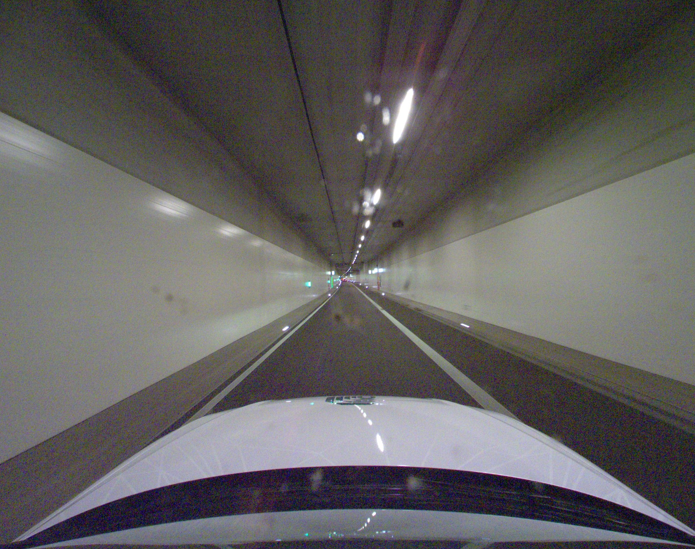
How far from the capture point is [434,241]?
52.0 feet

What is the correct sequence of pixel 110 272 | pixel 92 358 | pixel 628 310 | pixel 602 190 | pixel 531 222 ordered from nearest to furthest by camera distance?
pixel 92 358 < pixel 110 272 < pixel 628 310 < pixel 602 190 < pixel 531 222

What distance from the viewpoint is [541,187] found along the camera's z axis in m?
7.11

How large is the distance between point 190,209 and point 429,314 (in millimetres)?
9845

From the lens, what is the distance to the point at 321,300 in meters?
23.0

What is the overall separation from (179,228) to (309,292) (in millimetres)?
17117

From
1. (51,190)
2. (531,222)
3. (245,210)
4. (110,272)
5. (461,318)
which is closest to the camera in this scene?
(51,190)

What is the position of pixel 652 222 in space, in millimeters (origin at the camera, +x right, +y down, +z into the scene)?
(4501, -754, 4546)

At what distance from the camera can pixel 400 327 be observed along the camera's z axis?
9613mm

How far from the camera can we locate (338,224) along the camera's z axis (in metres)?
18.9

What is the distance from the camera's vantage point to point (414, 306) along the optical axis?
55.5ft

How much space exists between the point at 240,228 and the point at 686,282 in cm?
885

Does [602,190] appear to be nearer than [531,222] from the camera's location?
Yes

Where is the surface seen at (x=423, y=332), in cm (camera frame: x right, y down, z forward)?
(215, 161, 864)

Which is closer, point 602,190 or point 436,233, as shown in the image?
point 602,190

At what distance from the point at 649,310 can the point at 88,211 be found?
7.75m

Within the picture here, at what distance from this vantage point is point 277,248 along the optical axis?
42.4 feet

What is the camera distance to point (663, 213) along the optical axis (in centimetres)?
438

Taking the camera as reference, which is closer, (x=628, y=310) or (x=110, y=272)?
(x=110, y=272)

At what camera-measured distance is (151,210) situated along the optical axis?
4.75 m

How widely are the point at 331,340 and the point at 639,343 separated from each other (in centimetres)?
579

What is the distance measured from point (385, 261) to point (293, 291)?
21805 millimetres

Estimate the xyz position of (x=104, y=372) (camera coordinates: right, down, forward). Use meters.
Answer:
(-2.91, 1.16, 3.63)
